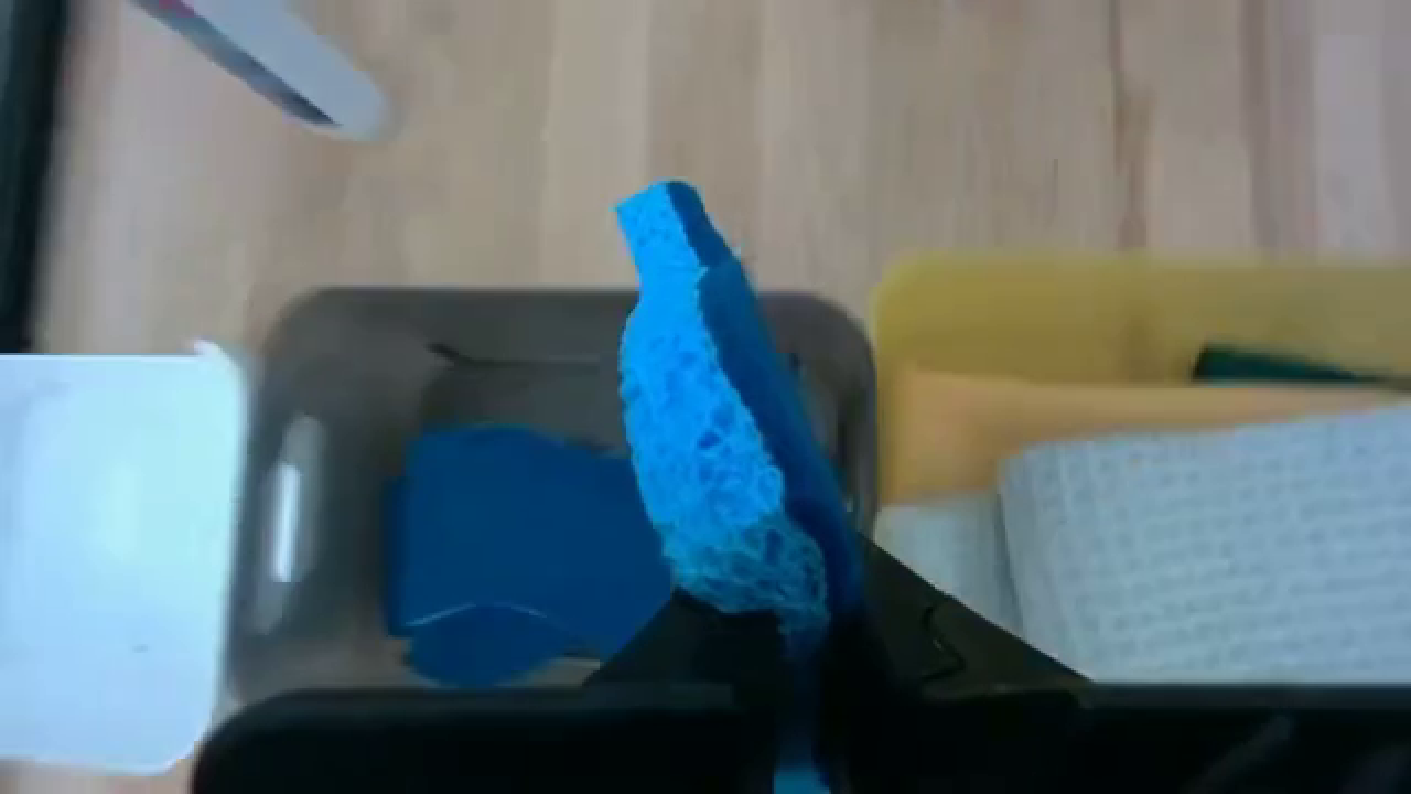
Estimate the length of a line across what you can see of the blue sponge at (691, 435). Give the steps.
Real size ≈ 2.1 cm
Endpoints: (633, 460), (796, 393)
Apparent size = sqrt((796 - 633)^2 + (460 - 393)^2) = 176 px
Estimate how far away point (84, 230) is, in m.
0.34
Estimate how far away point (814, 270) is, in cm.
28.9
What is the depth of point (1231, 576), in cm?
18.6
